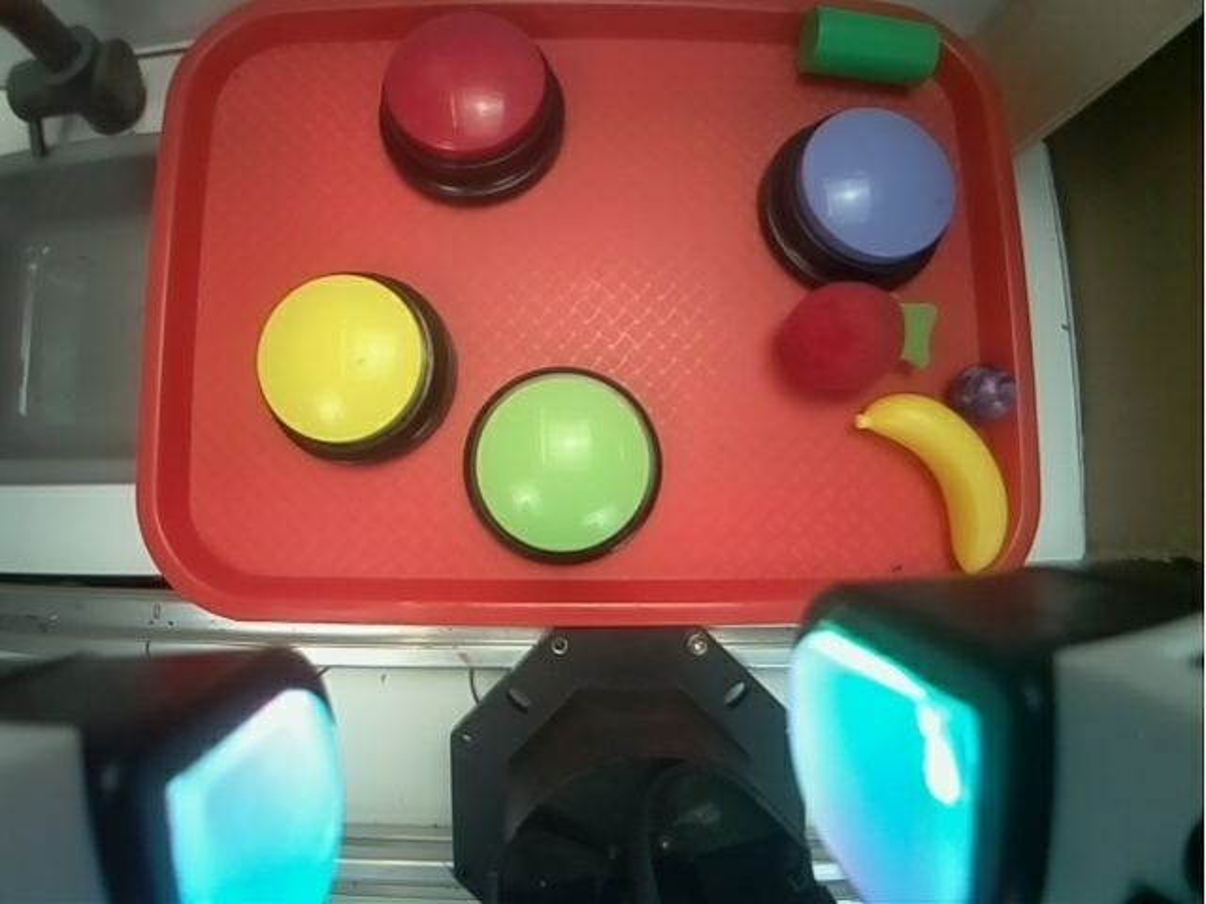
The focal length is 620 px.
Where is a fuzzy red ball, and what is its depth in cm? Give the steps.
Pixel: (841, 336)
Edge pixels: (775, 340), (903, 340)
Span in pixels = 903 - 775 = 128 px
Real span ≈ 5.3 cm
Depth = focal length × real span / span in pixels = 620 × 5.3 / 128 = 25.7 cm
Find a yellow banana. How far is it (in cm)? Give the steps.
Pixel: (954, 477)
Edge pixels: (892, 395), (1003, 547)
Span in pixels = √((1003 - 892)² + (547 - 395)²) = 188 px
Real span ≈ 8.7 cm
Depth = focal length × real span / span in pixels = 620 × 8.7 / 188 = 28.7 cm
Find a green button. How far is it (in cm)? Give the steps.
Pixel: (564, 462)
Edge pixels: (466, 466), (658, 466)
Span in pixels = 658 - 466 = 192 px
Real span ≈ 8.0 cm
Depth = focal length × real span / span in pixels = 620 × 8.0 / 192 = 25.8 cm
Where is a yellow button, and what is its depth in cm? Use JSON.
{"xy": [345, 360], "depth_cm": 24.9}
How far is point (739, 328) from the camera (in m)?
0.292
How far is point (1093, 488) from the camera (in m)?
0.291
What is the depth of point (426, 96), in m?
0.256
